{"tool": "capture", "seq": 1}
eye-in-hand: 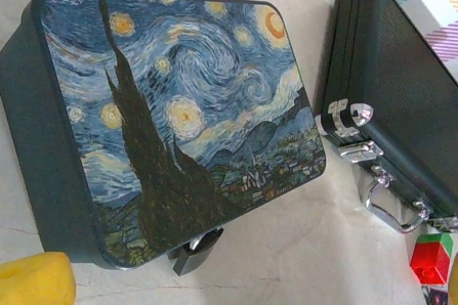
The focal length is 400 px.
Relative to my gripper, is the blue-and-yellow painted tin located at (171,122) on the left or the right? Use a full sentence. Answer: The lateral correction needed for the blue-and-yellow painted tin located at (171,122) is to the left.
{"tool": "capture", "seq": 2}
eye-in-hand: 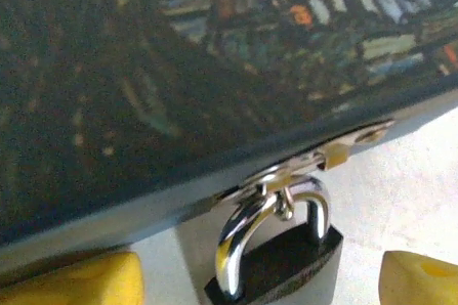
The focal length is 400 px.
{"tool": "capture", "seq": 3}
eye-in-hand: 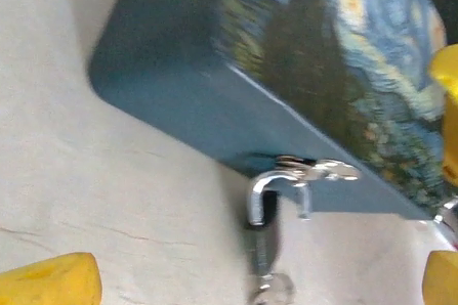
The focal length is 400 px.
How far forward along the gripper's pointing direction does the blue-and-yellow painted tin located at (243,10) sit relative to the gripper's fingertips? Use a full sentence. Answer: The gripper's remaining advance to be level with the blue-and-yellow painted tin located at (243,10) is 45 millimetres.
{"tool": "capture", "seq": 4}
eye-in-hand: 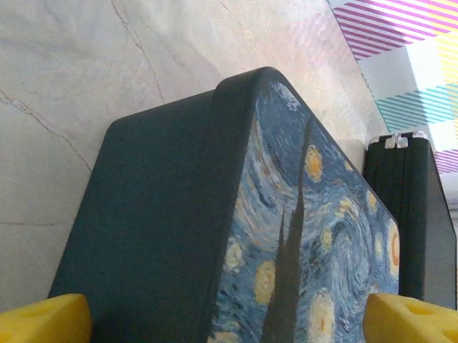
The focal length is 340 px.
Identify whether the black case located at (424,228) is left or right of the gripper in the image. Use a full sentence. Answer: Relative to my fingers, the black case located at (424,228) is on my right.
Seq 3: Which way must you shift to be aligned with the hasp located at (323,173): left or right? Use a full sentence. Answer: The hasp located at (323,173) is positioned to the gripper's right.
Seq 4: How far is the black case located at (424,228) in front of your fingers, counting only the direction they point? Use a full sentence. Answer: The approach-axis offset between the TCP and the black case located at (424,228) is 210 millimetres.
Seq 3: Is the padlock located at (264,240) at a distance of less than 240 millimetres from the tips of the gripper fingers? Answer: Yes.
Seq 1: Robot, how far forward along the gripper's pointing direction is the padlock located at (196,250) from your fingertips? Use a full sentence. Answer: Moving straight along its axis, the tool tip reaches the level of the padlock located at (196,250) after 120 millimetres.
